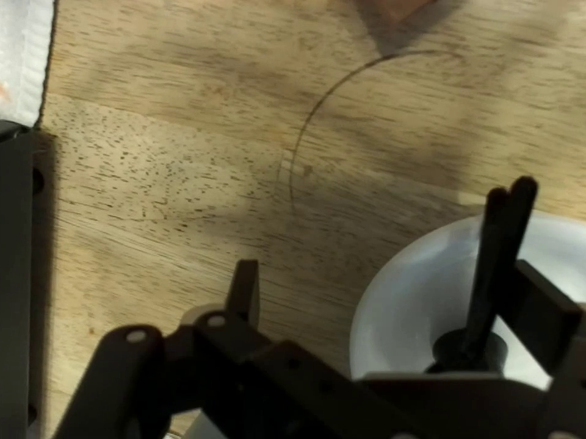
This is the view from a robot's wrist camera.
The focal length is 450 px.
- the surface at [343, 386] to the surface at [463, 209] dist: 0.155m
- the surface at [433, 244] depth value: 0.188m
- the surface at [463, 209] distance to camera: 0.216m
- the surface at [549, 117] or the surface at [343, 386] in front: the surface at [343, 386]
- the surface at [193, 125] z-depth: 0.226m
- the surface at [7, 109] to the surface at [433, 244] dist: 0.226m
- more distant: the surface at [519, 52] or the surface at [7, 109]: the surface at [7, 109]
